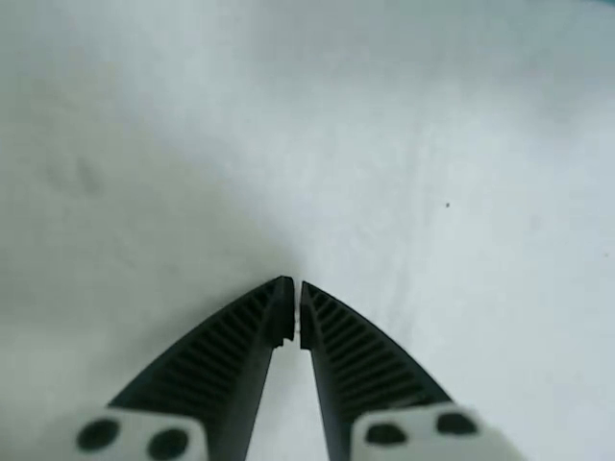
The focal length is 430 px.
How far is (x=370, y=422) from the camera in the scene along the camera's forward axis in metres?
0.07

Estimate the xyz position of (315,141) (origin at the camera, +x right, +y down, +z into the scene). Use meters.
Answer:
(0.000, -0.025, 0.120)

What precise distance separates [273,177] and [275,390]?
6.3 cm

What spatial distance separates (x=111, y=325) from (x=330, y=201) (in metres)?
0.07

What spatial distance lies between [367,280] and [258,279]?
1.27 inches

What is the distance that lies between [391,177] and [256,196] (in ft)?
0.13

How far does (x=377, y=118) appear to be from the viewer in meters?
0.12

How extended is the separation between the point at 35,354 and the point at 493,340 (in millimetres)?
133

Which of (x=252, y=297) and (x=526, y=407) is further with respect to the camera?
(x=526, y=407)

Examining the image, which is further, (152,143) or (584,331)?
(584,331)

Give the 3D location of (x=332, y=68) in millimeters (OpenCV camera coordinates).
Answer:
(4, -44, 117)

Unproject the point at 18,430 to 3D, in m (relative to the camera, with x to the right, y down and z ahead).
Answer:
(-0.081, 0.054, 0.116)

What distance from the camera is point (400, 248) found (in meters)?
0.13

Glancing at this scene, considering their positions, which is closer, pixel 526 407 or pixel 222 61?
pixel 222 61

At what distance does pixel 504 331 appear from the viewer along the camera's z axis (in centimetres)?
13.8

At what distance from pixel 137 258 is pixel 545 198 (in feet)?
0.40

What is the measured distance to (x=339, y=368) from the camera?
95 mm

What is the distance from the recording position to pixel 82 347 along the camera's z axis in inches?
4.65

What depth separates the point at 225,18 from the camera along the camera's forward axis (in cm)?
11.1

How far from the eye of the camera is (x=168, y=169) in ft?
0.38

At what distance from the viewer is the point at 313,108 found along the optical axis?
0.12 meters
